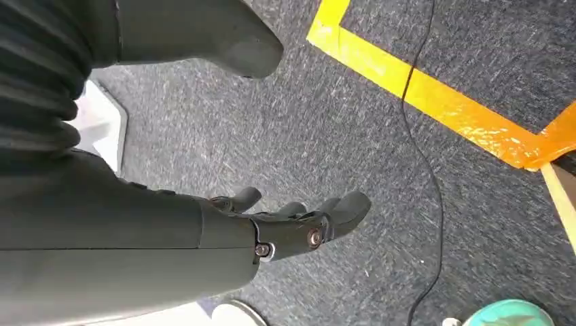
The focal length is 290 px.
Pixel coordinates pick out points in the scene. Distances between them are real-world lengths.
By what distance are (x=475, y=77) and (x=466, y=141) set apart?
0.106 metres

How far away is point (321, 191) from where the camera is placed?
70.0 centimetres

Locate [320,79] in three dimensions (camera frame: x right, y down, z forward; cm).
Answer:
(6.9, -18.1, 61.9)

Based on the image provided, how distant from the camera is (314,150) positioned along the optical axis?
679 mm

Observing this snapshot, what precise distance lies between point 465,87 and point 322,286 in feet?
1.914

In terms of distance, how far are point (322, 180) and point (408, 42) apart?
33.3cm

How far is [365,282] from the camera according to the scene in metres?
0.703

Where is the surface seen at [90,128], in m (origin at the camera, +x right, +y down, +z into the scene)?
(-0.694, -0.130, 1.022)

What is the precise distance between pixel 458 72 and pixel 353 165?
25.8 centimetres

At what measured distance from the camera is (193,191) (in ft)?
3.217

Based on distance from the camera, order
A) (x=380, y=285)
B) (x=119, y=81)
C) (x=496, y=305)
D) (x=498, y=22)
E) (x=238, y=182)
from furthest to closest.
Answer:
(x=119, y=81) → (x=238, y=182) → (x=380, y=285) → (x=496, y=305) → (x=498, y=22)

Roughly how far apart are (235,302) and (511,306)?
80.3 centimetres

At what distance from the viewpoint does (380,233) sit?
64.2 cm

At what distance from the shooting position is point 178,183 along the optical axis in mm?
1011

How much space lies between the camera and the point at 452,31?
46.8 cm

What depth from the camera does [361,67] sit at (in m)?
0.564

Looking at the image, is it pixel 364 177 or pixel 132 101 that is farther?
pixel 132 101

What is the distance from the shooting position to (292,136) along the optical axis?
27.62 inches

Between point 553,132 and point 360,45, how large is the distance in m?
0.336

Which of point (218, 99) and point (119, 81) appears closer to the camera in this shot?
point (218, 99)

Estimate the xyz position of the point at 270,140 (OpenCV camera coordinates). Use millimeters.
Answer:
(-45, -62, 742)

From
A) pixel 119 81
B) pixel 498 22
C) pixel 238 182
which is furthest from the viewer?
pixel 119 81
